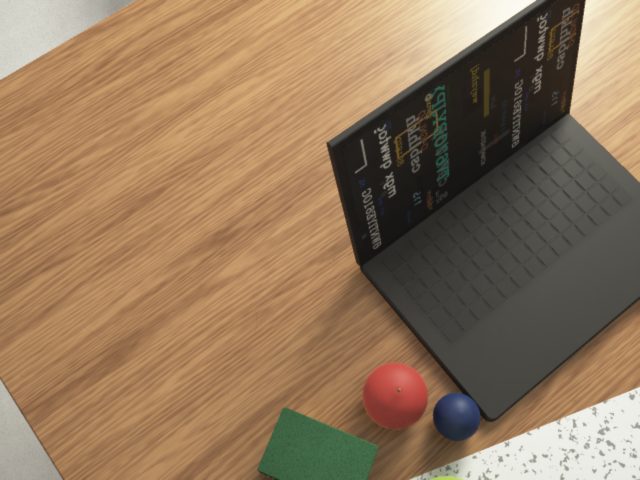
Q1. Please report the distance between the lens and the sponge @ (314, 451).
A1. About 65.7 cm.

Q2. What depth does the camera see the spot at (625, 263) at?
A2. About 75.6 cm.

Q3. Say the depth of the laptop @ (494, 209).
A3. About 77.6 cm.

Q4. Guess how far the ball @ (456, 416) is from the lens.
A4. About 66.6 cm.

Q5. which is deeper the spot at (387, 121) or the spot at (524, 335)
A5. The spot at (524, 335).

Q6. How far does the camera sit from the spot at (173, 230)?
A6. About 77.8 cm.

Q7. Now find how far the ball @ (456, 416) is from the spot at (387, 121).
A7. About 27.8 cm.

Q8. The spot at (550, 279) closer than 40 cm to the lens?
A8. No.

